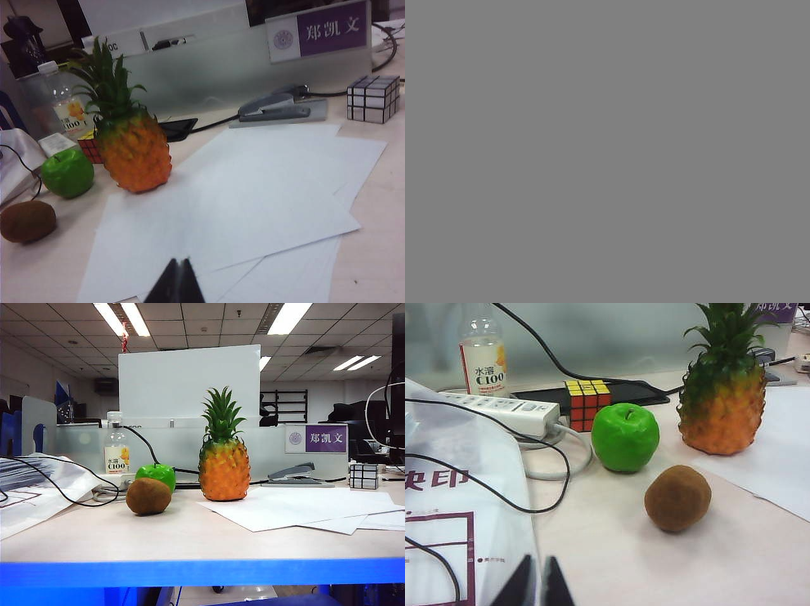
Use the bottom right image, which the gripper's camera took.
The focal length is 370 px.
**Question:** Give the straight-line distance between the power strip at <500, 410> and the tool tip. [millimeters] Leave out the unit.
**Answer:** 405

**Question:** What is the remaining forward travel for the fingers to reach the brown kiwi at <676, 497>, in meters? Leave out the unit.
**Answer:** 0.184

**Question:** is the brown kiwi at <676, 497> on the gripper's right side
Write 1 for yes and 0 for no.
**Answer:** 1

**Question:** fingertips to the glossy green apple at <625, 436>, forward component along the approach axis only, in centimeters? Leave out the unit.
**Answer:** 27.2

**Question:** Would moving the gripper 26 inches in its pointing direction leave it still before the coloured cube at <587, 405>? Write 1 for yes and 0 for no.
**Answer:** 0

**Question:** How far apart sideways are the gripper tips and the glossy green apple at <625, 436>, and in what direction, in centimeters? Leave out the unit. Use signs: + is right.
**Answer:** 5.8

